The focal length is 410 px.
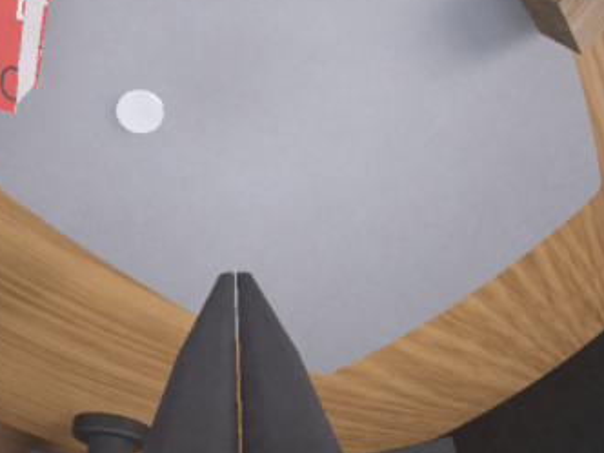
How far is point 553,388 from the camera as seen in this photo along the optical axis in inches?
20.57

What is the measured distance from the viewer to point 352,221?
22.8 cm

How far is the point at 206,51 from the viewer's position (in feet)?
0.49

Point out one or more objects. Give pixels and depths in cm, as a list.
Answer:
- coin (139,110): 15.9 cm

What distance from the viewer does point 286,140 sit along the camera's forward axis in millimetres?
186

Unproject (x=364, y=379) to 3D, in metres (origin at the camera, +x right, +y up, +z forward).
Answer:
(0.063, -0.148, 0.378)

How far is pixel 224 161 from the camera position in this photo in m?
0.19

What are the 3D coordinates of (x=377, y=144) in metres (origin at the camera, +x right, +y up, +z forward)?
(0.038, 0.039, 0.197)

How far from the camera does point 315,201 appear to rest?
21.4cm

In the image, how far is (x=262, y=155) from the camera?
0.619 ft

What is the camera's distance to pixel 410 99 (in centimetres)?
18.3
